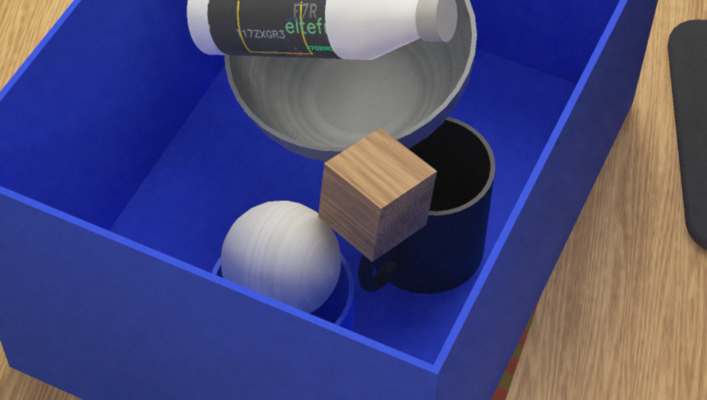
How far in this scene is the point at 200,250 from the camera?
106.4cm

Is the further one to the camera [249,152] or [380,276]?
[249,152]

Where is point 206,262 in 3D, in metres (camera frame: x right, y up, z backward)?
(-0.103, -0.044, -1.058)

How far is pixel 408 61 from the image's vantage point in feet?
3.36

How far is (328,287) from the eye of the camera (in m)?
0.90

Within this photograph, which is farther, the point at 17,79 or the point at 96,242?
the point at 17,79

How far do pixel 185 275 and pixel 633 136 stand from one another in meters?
0.45

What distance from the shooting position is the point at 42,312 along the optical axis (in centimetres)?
92.0

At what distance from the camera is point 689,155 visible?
3.634 ft

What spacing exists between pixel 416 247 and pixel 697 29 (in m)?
0.33

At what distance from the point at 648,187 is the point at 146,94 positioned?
0.37 metres

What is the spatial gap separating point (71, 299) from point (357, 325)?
222 mm

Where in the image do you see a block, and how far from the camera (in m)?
[376,193], 0.855 m

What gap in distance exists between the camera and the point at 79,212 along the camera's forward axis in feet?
3.33

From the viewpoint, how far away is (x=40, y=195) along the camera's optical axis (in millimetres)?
952

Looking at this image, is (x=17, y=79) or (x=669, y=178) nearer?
(x=17, y=79)

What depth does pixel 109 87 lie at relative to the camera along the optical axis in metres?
0.99

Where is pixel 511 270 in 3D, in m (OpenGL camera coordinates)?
(0.091, -0.040, -0.868)
